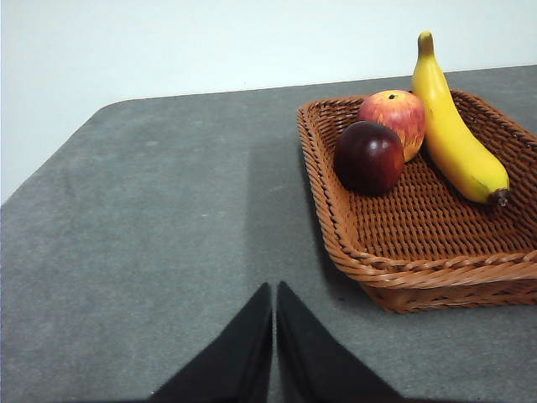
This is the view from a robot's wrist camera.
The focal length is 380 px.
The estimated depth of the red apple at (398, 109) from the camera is 14.4 in.
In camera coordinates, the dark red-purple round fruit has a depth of 12.9 in.
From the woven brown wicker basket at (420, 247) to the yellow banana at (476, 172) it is 3.2 in.
